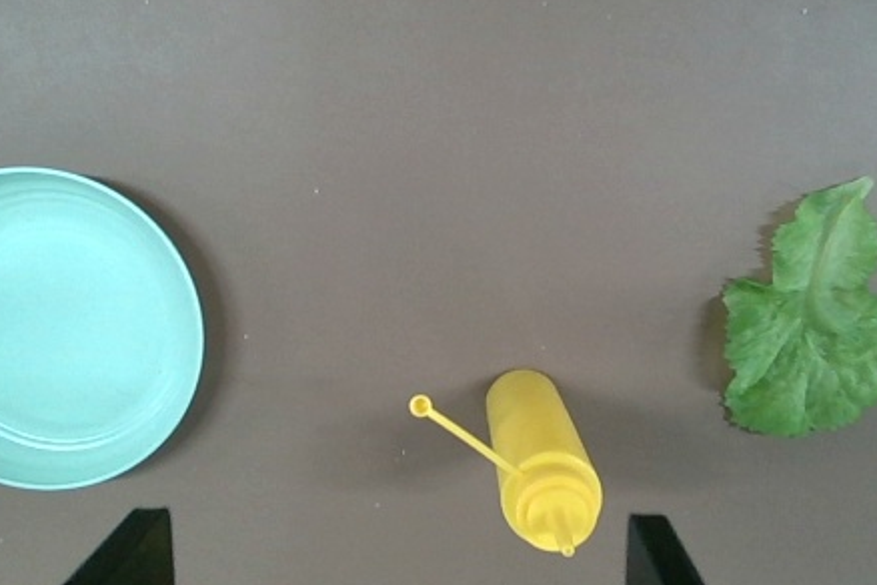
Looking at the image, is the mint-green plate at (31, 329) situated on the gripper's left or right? I'd say left.
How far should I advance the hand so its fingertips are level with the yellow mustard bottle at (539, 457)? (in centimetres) 19.3 centimetres along the approach axis.
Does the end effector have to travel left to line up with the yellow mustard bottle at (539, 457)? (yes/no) No.
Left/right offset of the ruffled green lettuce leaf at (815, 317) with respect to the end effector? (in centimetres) For the ruffled green lettuce leaf at (815, 317): 23.5 centimetres right.
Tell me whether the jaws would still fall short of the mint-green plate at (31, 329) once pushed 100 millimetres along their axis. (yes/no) Yes.
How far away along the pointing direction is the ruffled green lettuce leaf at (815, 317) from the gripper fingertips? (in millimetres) Still 311 millimetres.
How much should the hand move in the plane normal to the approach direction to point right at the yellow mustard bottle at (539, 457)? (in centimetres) To line the gripper up with the yellow mustard bottle at (539, 457) in its own frame, it should move 5.1 centimetres right and 6.1 centimetres down.
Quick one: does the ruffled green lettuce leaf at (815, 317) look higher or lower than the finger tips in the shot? In the shot, the ruffled green lettuce leaf at (815, 317) appears higher than the finger tips.
